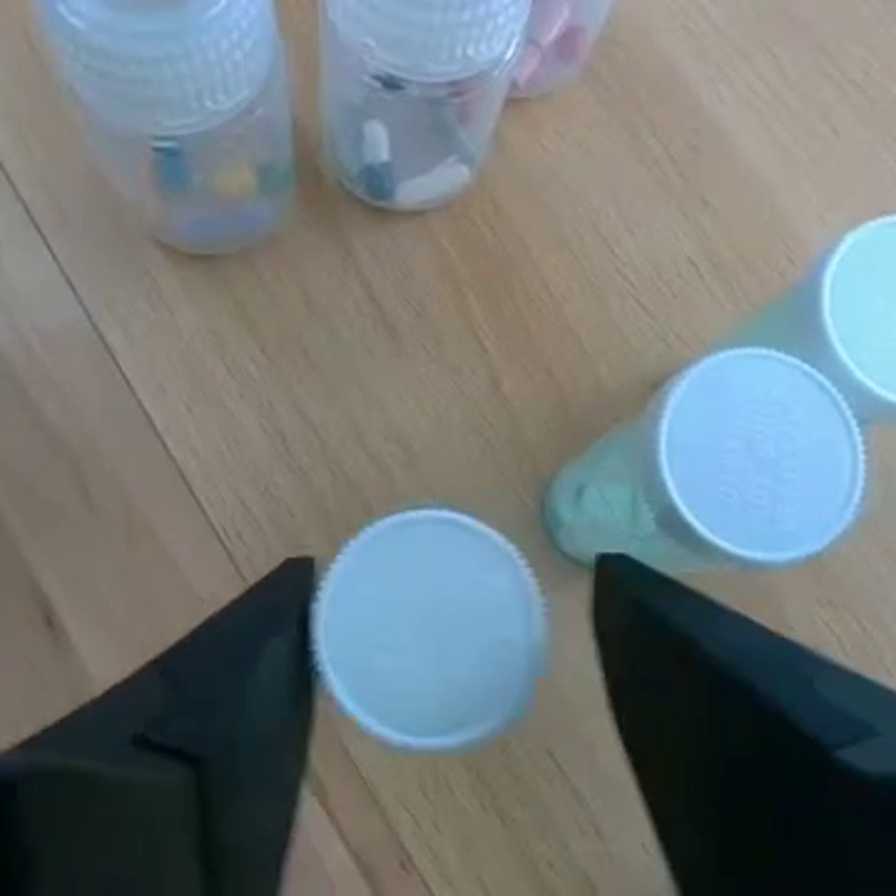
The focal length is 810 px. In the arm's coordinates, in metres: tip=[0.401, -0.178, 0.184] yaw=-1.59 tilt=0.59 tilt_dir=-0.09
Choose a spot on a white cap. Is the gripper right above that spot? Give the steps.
White cap: pixel (429, 620)
Spot straight below the gripper: (469, 585)
Error right in the image ≈ -0.007 m
Error up in the image ≈ -0.006 m
Image right, in the arm's axes = (cos(yaw), sin(yaw)) = (cos(-1.59), sin(-1.59)) = (-0.019, -1.000)
Image up, in the arm's axes = (-sin(yaw), cos(yaw)) = (1.000, -0.019)
Move = error right * image right + error up * image up = -0.007 * (-0.019, -1.000) + (-0.006) * (1.000, -0.019) = (-0.006, 0.007) m
Goal = tip + move = (0.401, -0.178) + (-0.006, 0.007) = (0.395, -0.171) m
Distance to move = sqrt((-0.006)^2 + 0.007^2) = 0.009 m
Lined up (within 0.02 m)? 0.009 < 0.02, so yes
